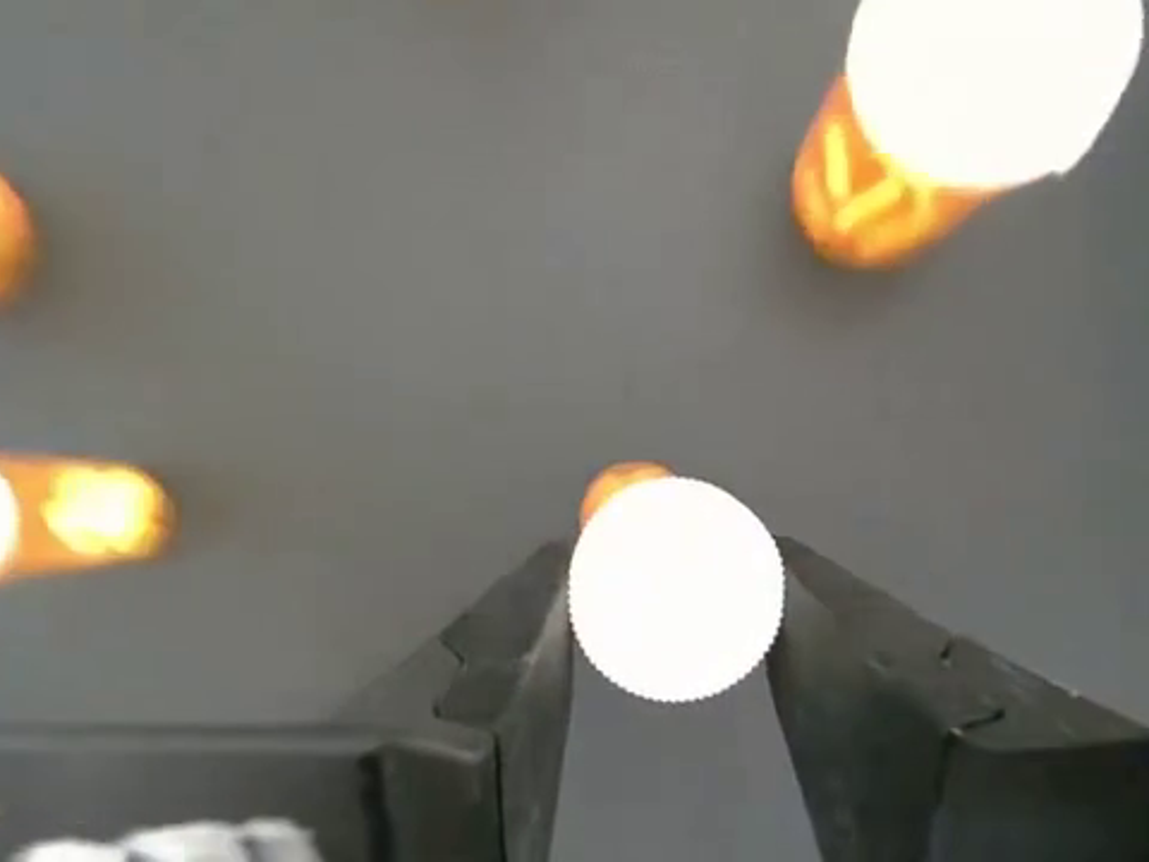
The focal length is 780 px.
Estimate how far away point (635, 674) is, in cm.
9.2
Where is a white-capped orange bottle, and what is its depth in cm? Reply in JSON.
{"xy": [975, 94], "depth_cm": 12.5}
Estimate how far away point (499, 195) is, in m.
0.198
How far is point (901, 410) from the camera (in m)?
0.189
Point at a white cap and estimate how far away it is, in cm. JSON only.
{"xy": [676, 575], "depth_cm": 9.3}
